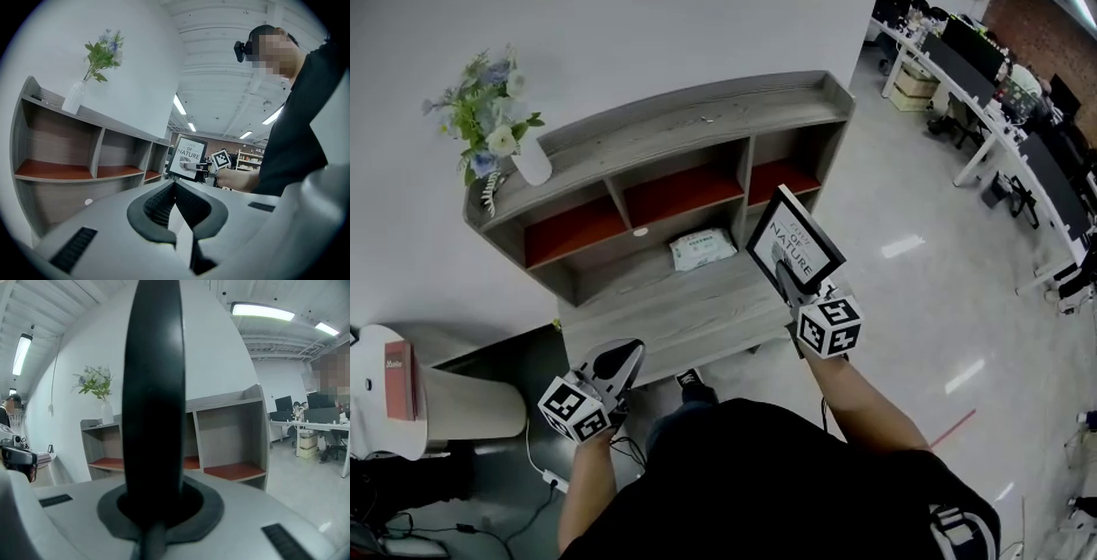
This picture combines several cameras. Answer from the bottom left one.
less depth (the shelf at (229, 437) vs the spot at (78, 386)) = the shelf at (229, 437)
the spot at (208, 323) distance to camera = 44.5 cm
the spot at (241, 458) vs the spot at (76, 458) closest = the spot at (241, 458)
the spot at (203, 370) vs the spot at (112, 403) nearer = the spot at (203, 370)
the spot at (111, 413) distance to camera = 48.6 cm
spatial distance the spot at (112, 403) to the shelf at (229, 437) = 66.9 cm
d(the spot at (111, 413), the spot at (76, 458)) = 71.6 cm
